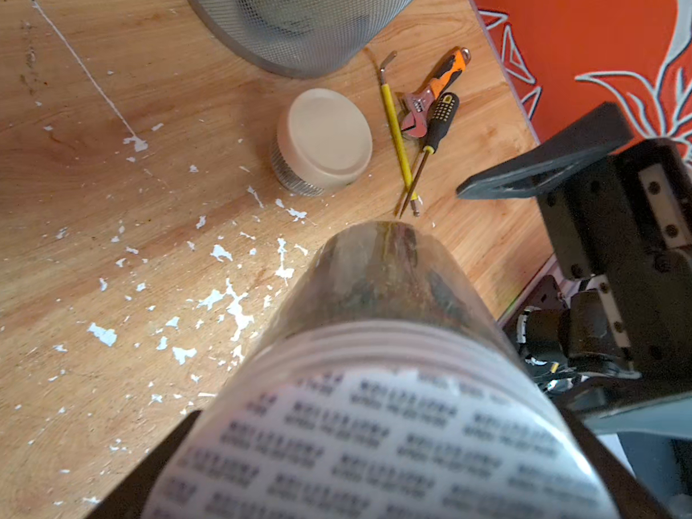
Distance from the end of the fingers to the round lid seen at (x=326, y=142), please. A rough figure will do.
=> 25 cm in a straight line.
